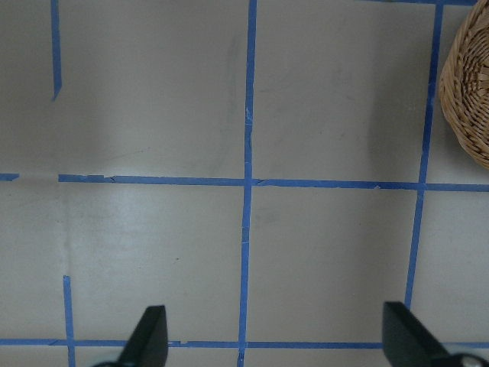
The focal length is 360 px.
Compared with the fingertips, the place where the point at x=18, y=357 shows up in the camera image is lower.
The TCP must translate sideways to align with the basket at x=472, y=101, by 0.273 m to the right.
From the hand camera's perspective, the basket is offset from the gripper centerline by 0.133 m up.
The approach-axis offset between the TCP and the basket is 0.307 m.
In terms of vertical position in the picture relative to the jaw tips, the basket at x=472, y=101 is further up.
